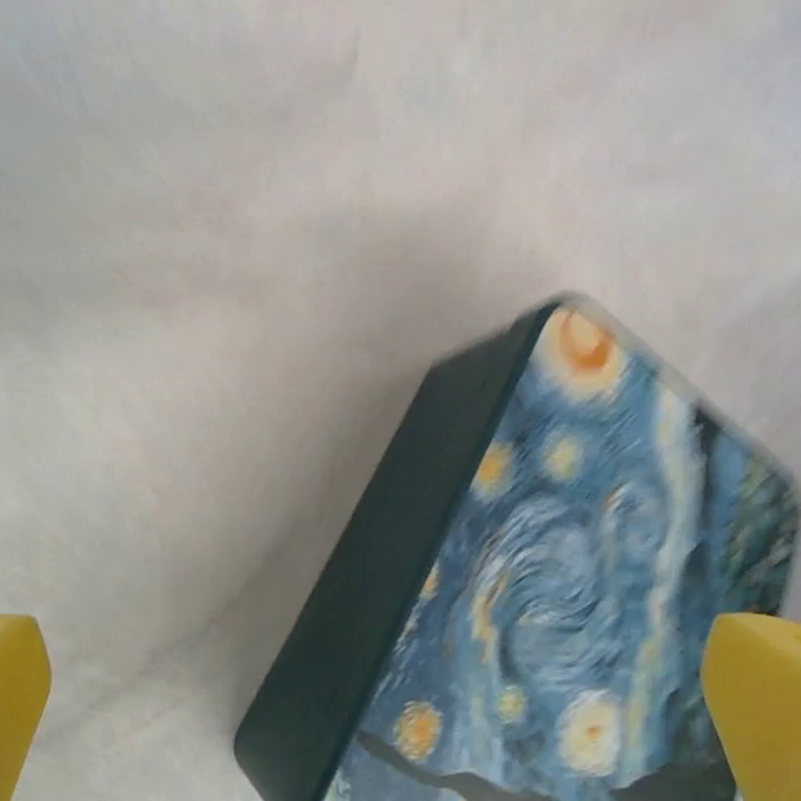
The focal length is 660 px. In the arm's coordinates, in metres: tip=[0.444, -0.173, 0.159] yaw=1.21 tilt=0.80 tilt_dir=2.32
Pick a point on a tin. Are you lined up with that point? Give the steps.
Tin: at (596, 568)
Where the gripper would land if lowered vertically: (195, 605)
Gap right in the picture ≈ 0.099 m
Gap up in the picture ≈ 0.010 m
Picture right, in the arm's axes = (cos(yaw), sin(yaw)) = (cos(1.21), sin(1.21)) = (0.353, 0.936)
Picture up, in the arm's axes = (-sin(yaw), cos(yaw)) = (-0.936, 0.353)
Move = gap right × picture right + gap up × picture up = 0.099 × (0.353, 0.936) + 0.010 × (-0.936, 0.353) = (0.026, 0.096) m
Goal = tip + move = (0.444, -0.173) + (0.026, 0.096) = (0.470, -0.077) m
Length of the move = √(0.026² + 0.096²) = 0.099 m
Lined up (within 0.02 m)? 0.099 ≥ 0.02, so no
